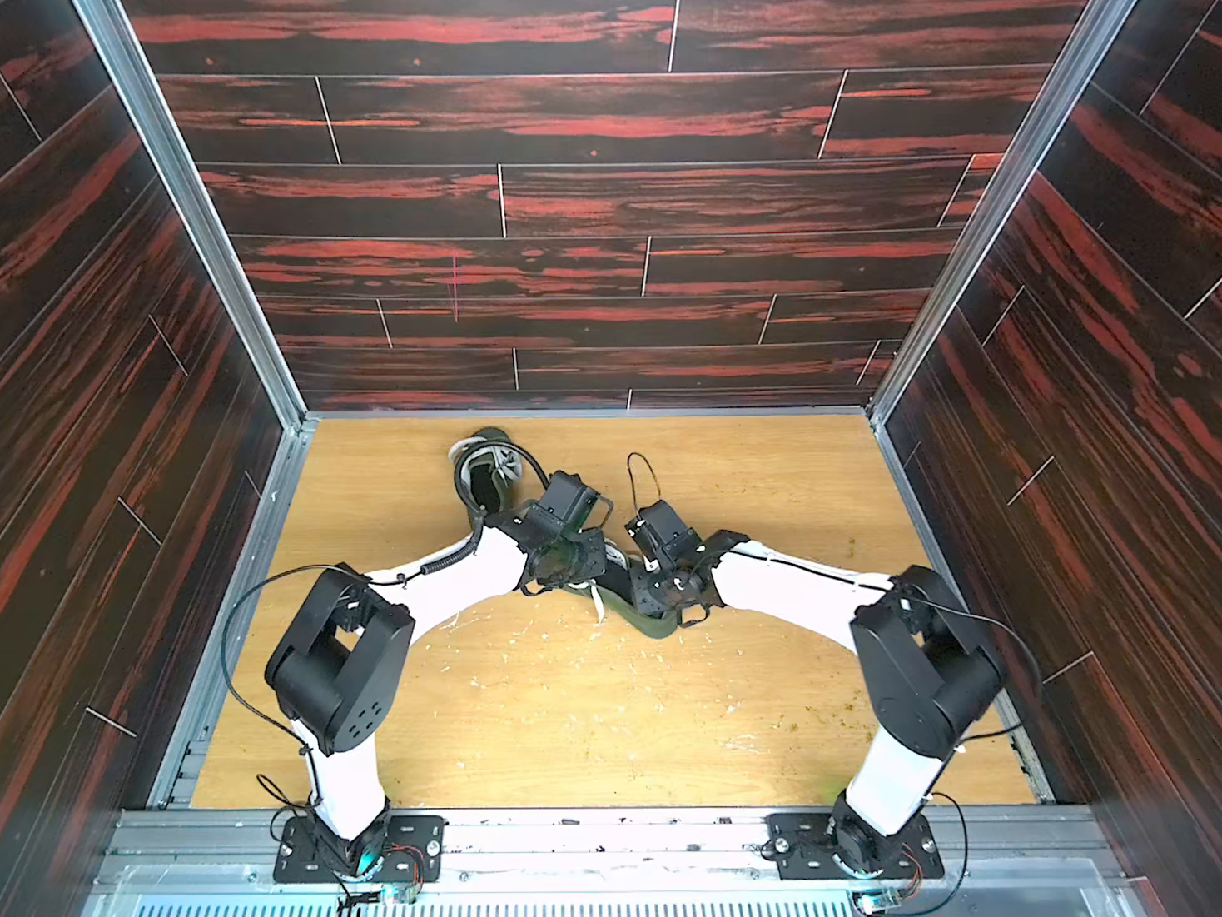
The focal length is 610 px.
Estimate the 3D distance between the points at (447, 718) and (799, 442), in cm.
81.0
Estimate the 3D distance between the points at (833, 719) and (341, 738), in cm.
68.7
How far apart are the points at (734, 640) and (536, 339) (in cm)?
61.3
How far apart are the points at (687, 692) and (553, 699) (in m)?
0.195
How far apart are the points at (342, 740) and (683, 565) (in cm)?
38.8
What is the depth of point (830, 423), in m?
1.213
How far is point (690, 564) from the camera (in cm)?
67.2
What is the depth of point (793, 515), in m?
1.074
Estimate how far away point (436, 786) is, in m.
0.807
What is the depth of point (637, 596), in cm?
83.8
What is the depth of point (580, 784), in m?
0.806
